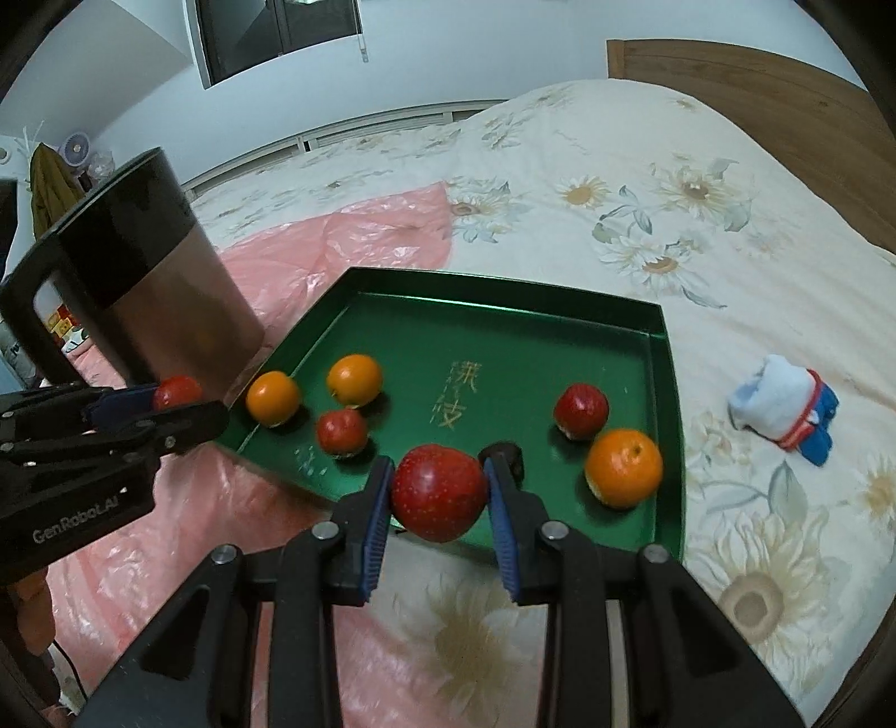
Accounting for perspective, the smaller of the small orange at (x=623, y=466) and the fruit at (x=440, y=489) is the fruit.
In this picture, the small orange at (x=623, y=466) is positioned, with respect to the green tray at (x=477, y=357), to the right.
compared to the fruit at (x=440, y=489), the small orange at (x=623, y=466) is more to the right in this shot.
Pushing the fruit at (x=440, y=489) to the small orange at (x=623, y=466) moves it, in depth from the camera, farther
